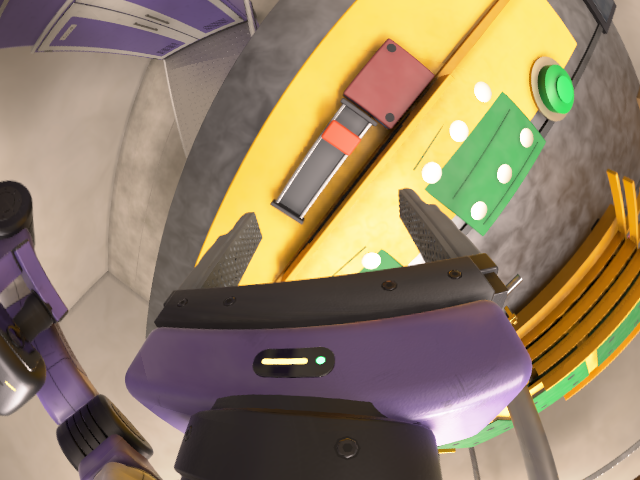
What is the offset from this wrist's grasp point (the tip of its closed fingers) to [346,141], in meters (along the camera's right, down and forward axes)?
(0.036, -0.133, 0.170)

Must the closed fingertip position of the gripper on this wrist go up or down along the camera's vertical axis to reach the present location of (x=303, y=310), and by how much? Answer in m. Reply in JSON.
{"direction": "down", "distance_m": 0.039}

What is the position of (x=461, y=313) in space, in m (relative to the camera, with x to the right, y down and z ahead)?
(0.035, 0.018, 0.051)

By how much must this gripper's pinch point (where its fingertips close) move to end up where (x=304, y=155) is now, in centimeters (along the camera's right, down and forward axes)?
(-3.4, -13.5, 24.2)

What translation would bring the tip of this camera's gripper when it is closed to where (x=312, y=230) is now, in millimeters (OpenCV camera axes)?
(-21, 0, 316)

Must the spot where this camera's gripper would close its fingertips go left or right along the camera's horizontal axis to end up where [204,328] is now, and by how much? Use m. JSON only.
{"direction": "left", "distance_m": 0.041}

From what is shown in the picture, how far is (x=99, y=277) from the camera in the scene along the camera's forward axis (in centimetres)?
171.3

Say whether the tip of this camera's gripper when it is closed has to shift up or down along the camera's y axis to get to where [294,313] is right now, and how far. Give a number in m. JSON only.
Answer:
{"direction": "down", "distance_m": 0.040}

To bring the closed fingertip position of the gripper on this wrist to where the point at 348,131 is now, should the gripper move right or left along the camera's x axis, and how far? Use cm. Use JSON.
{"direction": "right", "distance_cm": 3.8}

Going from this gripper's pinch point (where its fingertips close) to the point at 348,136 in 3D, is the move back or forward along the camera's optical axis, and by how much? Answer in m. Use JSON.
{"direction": "forward", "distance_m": 0.166}

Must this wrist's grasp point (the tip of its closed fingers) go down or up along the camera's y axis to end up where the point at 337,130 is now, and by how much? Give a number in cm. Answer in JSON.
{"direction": "up", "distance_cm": 14.8}

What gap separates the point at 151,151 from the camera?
4.144ft

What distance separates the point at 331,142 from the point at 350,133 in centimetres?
3.3

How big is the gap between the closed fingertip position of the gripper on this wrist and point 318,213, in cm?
29.9

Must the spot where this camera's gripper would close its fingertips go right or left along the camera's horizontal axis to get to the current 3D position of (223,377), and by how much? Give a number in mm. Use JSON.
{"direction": "left", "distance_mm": 28}

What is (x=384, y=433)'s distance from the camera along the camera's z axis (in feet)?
0.099

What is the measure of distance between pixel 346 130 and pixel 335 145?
3.0cm

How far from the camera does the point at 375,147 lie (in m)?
0.410

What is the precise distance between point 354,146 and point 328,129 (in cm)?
4.8

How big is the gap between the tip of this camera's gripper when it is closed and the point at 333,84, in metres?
0.304
